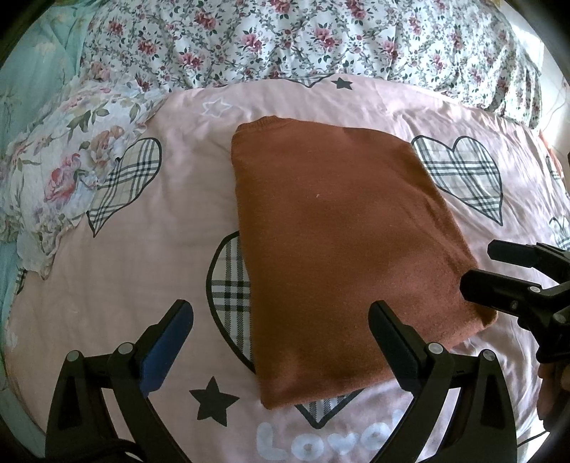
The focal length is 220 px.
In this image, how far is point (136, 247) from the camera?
0.244 m

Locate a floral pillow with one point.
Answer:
(60,171)

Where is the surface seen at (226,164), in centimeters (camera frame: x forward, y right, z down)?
(29.8, -7.9, -10.8)

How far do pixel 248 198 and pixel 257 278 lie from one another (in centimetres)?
8.7

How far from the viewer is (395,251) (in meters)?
0.188

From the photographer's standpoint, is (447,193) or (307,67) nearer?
(447,193)

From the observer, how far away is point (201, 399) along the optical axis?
156 mm

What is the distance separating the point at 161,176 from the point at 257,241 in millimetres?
218

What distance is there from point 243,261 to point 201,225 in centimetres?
7.5

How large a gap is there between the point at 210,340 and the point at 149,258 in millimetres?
128

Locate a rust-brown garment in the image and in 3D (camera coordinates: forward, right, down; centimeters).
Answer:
[341,256], at (18.8, 5.3, 1.6)

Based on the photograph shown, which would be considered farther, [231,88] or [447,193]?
[231,88]

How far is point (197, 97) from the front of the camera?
0.375m

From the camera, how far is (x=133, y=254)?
0.240 meters

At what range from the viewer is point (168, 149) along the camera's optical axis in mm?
319

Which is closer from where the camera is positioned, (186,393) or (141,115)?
(186,393)

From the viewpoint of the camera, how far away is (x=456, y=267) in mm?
174

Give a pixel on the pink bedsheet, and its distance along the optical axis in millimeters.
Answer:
(135, 270), 228 millimeters

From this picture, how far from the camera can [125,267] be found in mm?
231

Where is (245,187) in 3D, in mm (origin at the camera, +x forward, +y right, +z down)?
(235, -39, -56)

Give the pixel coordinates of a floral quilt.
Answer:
(303, 38)
